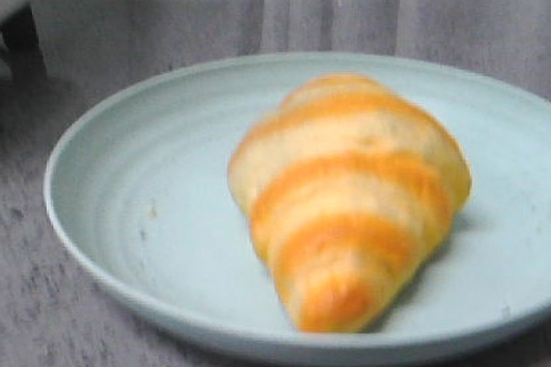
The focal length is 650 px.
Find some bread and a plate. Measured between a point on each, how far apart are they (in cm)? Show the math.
Bread: at (351, 182), depth ~ 20.7 cm
Plate: at (143, 211), depth ~ 24.9 cm
Difference across the image ~ 8.0 cm
Depth difference = 24.9 - 20.7 = 4.2 cm
Straight-line distance = sqrt(difference across the image**2 + depth difference**2) = sqrt(8.0**2 + 4.2**2) = 9.0 cm
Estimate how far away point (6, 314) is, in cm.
20.5
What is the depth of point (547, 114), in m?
0.283
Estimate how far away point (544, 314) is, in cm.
18.3
